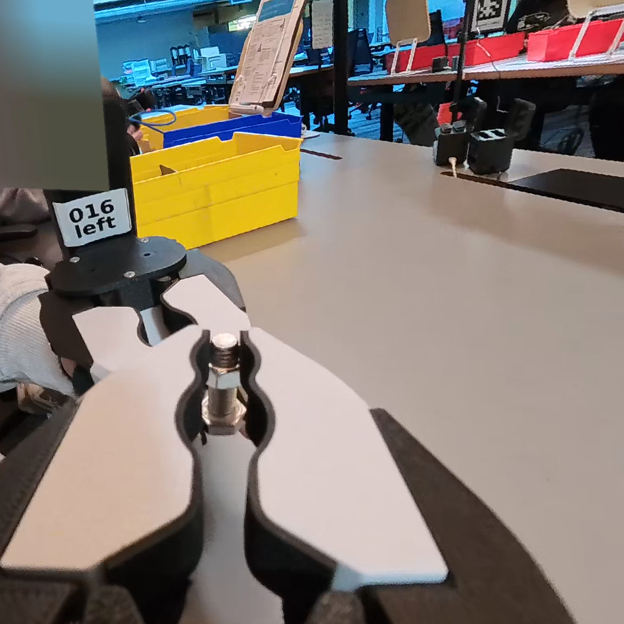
Is the point at (367, 291) or the point at (477, 17) the nearer one?
A) the point at (477, 17) B) the point at (367, 291)
B
What depth does the camera see the point at (213, 125) at?
A) 220.7 centimeters B) 150.7 centimeters C) 102.9 centimeters
C
Find the real distance, not the image one, between the point at (544, 168) and the point at (213, 125).
A) 196.9 centimeters B) 343.1 centimeters C) 113.0 centimeters D) 64.9 centimeters
D
Which one is closer to the lens, the point at (61, 371) or the point at (141, 589), in this image?
A) the point at (61, 371) B) the point at (141, 589)
B
Please tell me the depth of the point at (248, 104) as seen from the camera.
A) 77.8 centimeters B) 242.1 centimeters C) 137.2 centimeters D) 44.1 centimeters
C
What's the distance to the point at (544, 168) from the camera position?
A) 141.9 centimeters B) 78.3 centimeters
B
